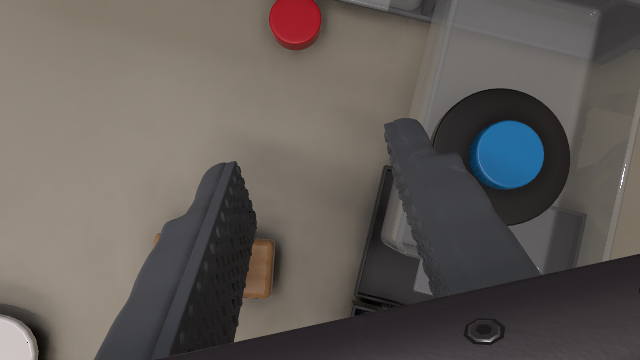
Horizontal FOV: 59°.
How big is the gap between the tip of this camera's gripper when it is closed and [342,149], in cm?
12.3

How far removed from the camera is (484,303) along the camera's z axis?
71 millimetres

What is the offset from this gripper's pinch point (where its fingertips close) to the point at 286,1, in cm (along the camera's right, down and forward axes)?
(-1.7, -9.3, 11.3)

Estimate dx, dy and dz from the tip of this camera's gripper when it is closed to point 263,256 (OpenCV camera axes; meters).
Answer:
(-0.028, 0.041, 0.101)

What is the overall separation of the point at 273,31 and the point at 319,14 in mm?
26

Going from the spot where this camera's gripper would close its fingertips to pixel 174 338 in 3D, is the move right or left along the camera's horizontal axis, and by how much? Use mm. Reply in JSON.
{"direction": "left", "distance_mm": 26}

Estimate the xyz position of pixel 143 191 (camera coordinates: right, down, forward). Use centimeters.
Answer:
(-9.6, 0.6, 30.6)

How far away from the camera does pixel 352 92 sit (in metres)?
0.308

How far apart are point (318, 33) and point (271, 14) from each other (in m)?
0.027

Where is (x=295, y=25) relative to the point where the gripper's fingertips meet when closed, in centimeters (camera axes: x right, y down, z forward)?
(-1.2, -8.0, 11.3)

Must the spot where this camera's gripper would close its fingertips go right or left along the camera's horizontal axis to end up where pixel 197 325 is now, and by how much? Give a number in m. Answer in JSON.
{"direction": "left", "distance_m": 0.024}

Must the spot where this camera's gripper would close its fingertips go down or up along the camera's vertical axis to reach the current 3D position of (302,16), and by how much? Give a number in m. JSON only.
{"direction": "up", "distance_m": 0.085}

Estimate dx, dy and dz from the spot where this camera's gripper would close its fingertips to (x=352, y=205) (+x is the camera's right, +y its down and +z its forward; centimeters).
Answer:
(1.8, 1.6, 11.9)

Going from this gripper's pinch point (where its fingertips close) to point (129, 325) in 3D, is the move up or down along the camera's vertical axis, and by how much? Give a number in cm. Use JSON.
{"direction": "down", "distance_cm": 3.0}

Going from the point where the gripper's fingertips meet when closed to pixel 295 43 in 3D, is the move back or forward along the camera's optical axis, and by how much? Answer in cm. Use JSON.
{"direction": "forward", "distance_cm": 11.2}

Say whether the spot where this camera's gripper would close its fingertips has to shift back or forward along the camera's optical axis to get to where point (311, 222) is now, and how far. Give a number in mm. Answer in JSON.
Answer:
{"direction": "forward", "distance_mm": 119}

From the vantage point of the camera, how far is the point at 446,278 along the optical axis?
0.097m

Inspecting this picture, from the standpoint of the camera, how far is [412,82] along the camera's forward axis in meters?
0.309

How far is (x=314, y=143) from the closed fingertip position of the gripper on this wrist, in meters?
0.123

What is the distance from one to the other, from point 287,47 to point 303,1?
2.6 centimetres
